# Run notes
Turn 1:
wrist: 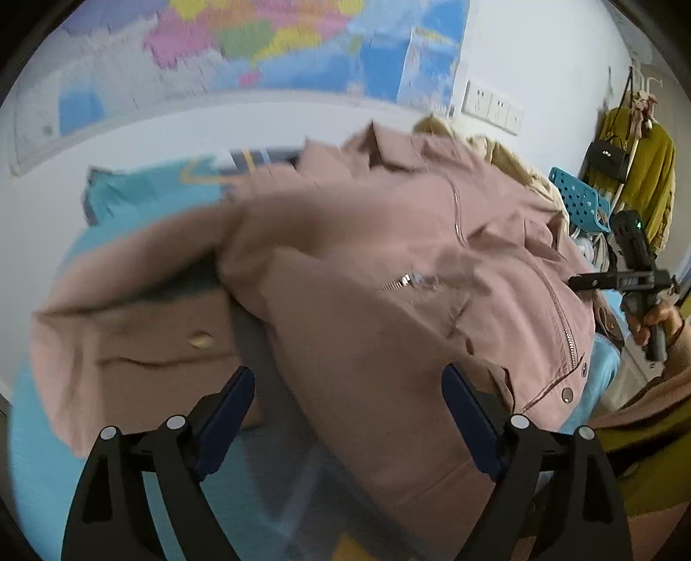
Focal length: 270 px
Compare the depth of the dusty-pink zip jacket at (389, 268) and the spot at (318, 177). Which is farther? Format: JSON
{"estimate": "spot at (318, 177)"}
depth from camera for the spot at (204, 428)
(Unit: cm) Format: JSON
{"estimate_cm": 6.5}
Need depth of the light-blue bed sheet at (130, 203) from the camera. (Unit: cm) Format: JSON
{"estimate_cm": 32.2}
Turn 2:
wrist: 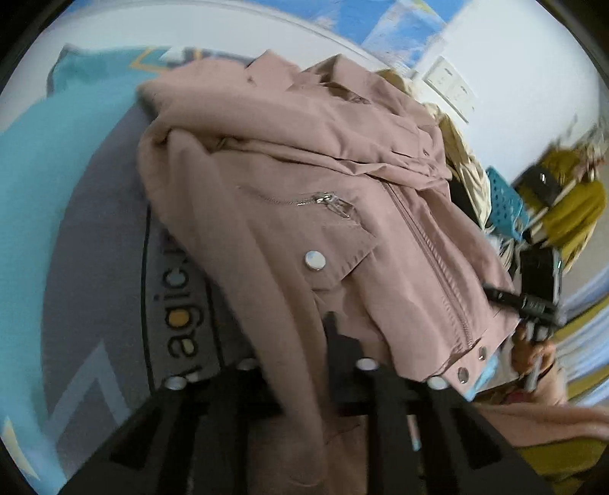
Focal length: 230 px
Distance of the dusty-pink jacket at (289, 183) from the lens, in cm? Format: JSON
{"estimate_cm": 18.1}
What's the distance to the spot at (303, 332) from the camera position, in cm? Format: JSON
{"estimate_cm": 10.1}
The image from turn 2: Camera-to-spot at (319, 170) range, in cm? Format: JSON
{"estimate_cm": 20.9}
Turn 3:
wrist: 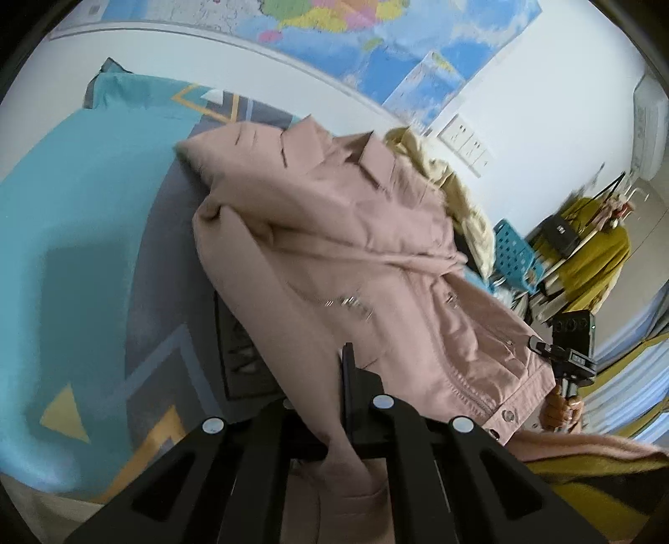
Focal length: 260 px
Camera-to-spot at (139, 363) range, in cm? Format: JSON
{"estimate_cm": 11.4}
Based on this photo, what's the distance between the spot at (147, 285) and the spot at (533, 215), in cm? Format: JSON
{"estimate_cm": 133.9}
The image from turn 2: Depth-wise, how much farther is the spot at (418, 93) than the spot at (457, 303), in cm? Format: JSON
{"estimate_cm": 22.1}
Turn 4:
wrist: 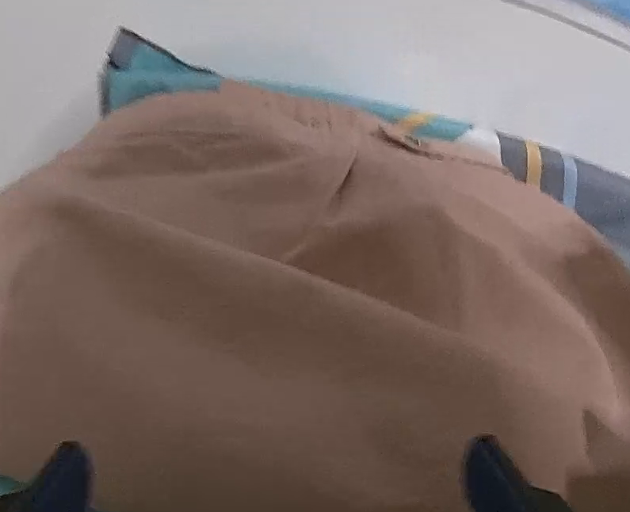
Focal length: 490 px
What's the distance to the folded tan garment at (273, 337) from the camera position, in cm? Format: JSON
{"estimate_cm": 15.7}
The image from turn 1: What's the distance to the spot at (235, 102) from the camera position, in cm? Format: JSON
{"estimate_cm": 32.5}
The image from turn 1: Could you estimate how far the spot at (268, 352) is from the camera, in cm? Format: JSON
{"estimate_cm": 17.6}
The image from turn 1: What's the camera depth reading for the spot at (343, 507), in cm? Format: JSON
{"estimate_cm": 11.0}
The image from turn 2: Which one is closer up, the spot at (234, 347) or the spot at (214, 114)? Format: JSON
{"estimate": "spot at (234, 347)"}
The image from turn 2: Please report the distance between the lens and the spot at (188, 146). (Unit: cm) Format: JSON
{"estimate_cm": 12.2}
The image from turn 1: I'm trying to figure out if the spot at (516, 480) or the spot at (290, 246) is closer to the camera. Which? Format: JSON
{"estimate": "spot at (516, 480)"}
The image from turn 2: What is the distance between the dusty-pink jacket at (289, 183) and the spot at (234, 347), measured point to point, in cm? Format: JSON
{"estimate_cm": 13.1}
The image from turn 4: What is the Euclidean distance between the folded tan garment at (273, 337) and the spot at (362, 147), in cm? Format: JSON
{"estimate_cm": 15.5}
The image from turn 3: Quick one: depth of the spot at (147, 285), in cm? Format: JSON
{"estimate_cm": 14.4}
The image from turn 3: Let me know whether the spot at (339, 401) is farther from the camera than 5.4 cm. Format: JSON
{"estimate": true}
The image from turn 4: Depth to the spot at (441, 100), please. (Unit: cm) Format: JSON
{"estimate_cm": 32.6}
